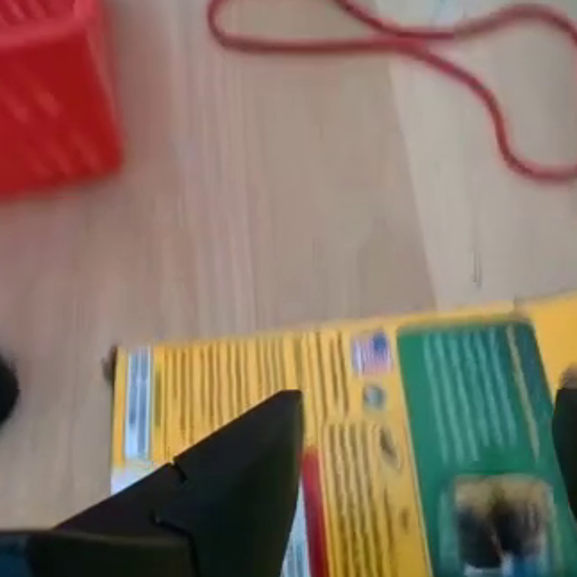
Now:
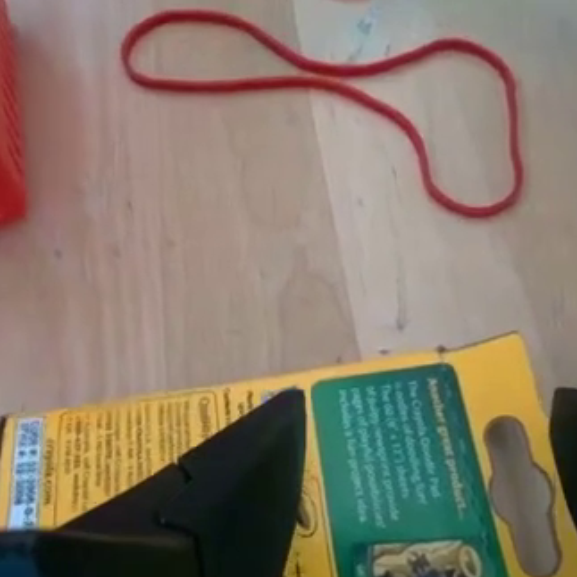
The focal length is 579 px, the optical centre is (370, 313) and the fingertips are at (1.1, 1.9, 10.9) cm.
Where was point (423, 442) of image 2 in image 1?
[500, 387]
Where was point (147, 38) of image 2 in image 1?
out of view
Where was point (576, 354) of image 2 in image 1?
out of view
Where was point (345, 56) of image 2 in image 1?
[422, 19]
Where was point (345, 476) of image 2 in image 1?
[429, 417]
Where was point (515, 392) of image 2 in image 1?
out of view
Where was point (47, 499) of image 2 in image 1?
[157, 426]
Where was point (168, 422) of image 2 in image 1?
[265, 359]
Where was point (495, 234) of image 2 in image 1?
[568, 198]
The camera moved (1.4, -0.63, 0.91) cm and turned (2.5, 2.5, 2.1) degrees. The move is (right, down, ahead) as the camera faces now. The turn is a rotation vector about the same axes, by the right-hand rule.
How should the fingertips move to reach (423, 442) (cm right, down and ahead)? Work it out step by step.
Same point in image 1: (500, 387)
Lens distortion: small
With the camera's turn undone = (500, 387) rotated by (-2.5, -2.5, -2.1) degrees = (478, 408)
Disparity in x = 478 - 423 = 55 px
Pixels from centre = 478 - 370 = 108 px
Depth = (focal length * move right - pixels from centre * move ahead) / disparity = (579 * 1.4 - 108 * 0.91) / 55 = (810.6 - 98.28) / 55 = 712.32 / 55 = 13.0 cm
Right of the camera = (x - centre x) * depth / focal length = (423 - 370) * 13.0 / 579 = 1.2 cm
Down from the camera = (y - centre y) * depth / focal length = (442 - 313) * 13.0 / 579 = 2.9 cm
Offset = (right, down, depth) - fingertips = (1.2, 2.9, 13.0) - (1.1, 1.9, 10.9) = (0.1, 1.0, 2.1) cm
If I closed now, would that point be between the fingertips? no
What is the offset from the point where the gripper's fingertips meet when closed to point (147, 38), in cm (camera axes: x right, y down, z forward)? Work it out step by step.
Same point in image 1: out of view, so can't triangulate
Estimated depth ≈ 19.9 cm
Right of the camera = (x - centre x) * depth / focal length = (147 - 370) * 19.9 / 579 = -7.7 cm
Down from the camera = (y - centre y) * depth / focal length = (38 - 313) * 19.9 / 579 = -9.5 cm
Offset = (right, down, depth) - fingertips = (-7.7, -9.5, 19.9) - (1.1, 1.9, 10.9) = (-8.8, -11.4, 9.0) cm
If I closed now, would that point be between the fingertips? no
